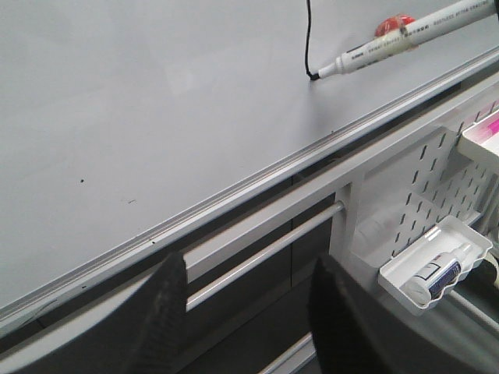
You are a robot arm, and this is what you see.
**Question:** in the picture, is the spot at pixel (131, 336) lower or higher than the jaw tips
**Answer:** lower

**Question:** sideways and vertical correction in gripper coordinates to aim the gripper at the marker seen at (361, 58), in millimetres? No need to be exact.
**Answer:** right 77mm, up 52mm

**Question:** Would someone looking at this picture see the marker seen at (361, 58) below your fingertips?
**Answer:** no

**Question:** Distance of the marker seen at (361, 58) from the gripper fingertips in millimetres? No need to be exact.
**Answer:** 194mm

